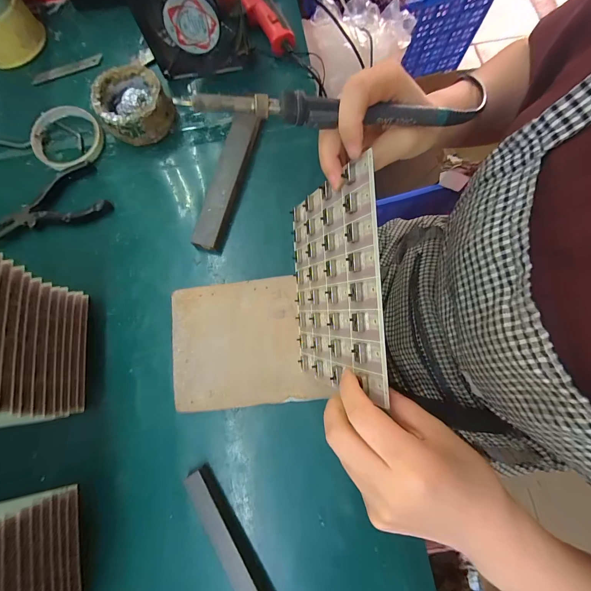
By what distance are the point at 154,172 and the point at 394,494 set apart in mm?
407

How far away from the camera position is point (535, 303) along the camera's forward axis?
0.153 m

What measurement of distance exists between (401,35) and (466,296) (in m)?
0.752

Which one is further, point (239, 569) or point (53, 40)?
point (53, 40)

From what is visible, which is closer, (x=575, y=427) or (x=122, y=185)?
(x=575, y=427)

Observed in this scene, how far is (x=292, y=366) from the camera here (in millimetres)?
290

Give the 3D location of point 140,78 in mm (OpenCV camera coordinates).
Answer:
(-195, -272, 353)

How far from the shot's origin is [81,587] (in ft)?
0.862

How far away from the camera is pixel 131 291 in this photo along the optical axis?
1.058ft

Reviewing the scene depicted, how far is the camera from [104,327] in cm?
31.5

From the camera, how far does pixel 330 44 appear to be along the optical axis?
0.578 meters

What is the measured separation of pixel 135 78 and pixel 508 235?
443mm

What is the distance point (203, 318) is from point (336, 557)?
0.857 feet

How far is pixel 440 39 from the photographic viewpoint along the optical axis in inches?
36.63

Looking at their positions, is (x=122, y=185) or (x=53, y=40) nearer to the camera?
(x=122, y=185)

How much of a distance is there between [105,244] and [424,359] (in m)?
0.405

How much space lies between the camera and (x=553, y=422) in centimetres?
16.4

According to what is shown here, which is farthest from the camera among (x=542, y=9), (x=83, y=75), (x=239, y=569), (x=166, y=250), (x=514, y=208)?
(x=542, y=9)

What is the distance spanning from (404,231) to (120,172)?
410mm

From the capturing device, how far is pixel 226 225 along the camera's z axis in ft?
1.087

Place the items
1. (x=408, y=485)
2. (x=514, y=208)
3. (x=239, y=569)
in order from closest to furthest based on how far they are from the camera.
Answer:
(x=408, y=485), (x=514, y=208), (x=239, y=569)

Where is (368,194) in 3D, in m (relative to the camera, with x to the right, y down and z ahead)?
(0.048, -0.068, 0.187)

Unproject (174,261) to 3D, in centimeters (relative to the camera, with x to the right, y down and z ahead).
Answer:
(-14.4, -4.0, 33.2)
